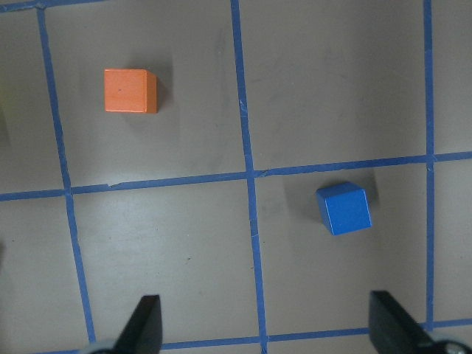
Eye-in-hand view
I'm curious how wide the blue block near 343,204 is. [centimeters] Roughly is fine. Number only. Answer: 6
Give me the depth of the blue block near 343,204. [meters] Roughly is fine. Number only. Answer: 0.41
